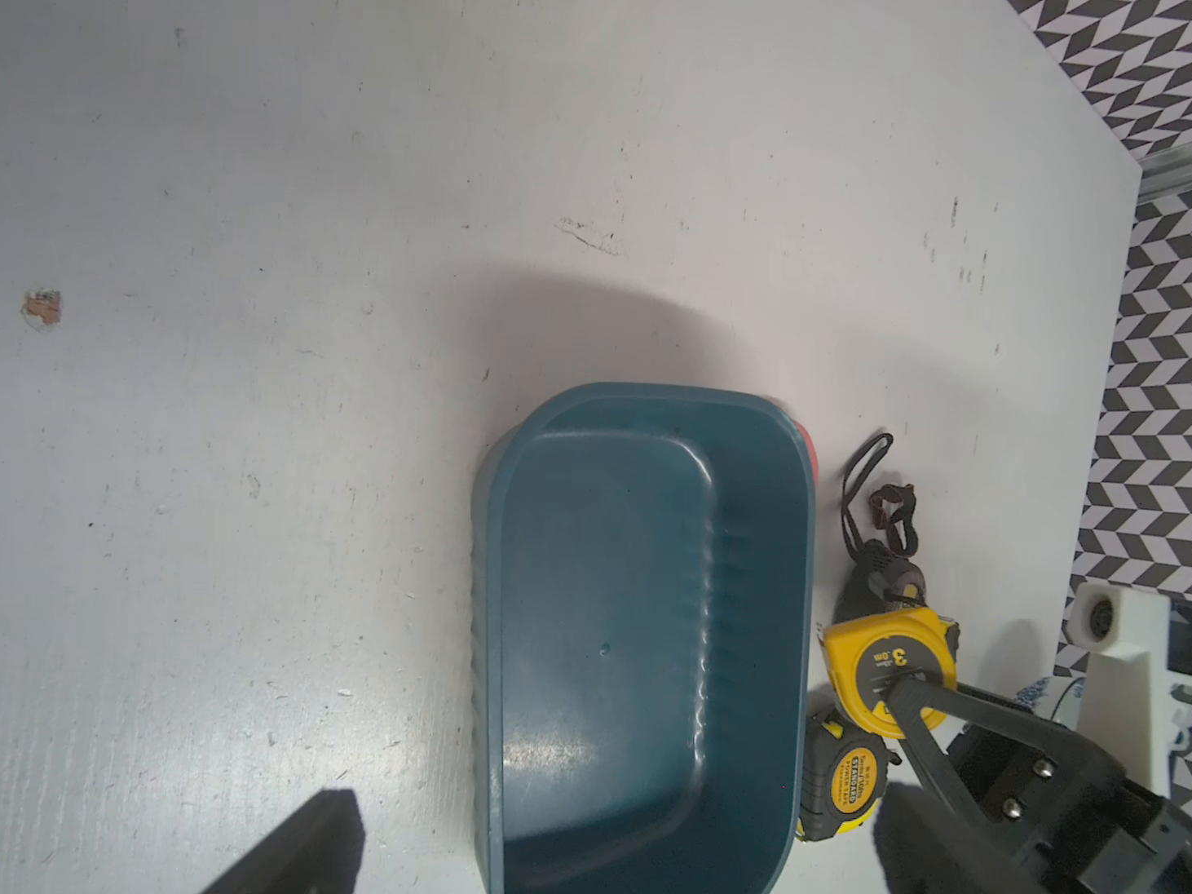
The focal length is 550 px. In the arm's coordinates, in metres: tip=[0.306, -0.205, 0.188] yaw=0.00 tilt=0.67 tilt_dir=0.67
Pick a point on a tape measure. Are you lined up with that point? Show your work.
Tape measure: at (847, 754)
Going straight down, the gripper lands at: (378, 582)
Offset right in the picture ≈ 0.285 m
Offset up in the picture ≈ -0.136 m
Picture right, in the arm's axes = (cos(yaw), sin(yaw)) = (cos(0.00), sin(0.00)) = (1.000, 0.000)
Picture up, in the arm's axes = (-sin(yaw), cos(yaw)) = (0.000, 1.000)
Move = offset right × picture right + offset up × picture up = 0.285 × (1.000, 0.000) + (-0.136) × (0.000, 1.000) = (0.285, -0.136) m
Target = tip + move = (0.306, -0.205) + (0.285, -0.136) = (0.591, -0.341) m
Distance to move = √(0.285² + (-0.136)²) = 0.316 m
Lined up (within 0.02 m)? 0.316 ≥ 0.02, so no
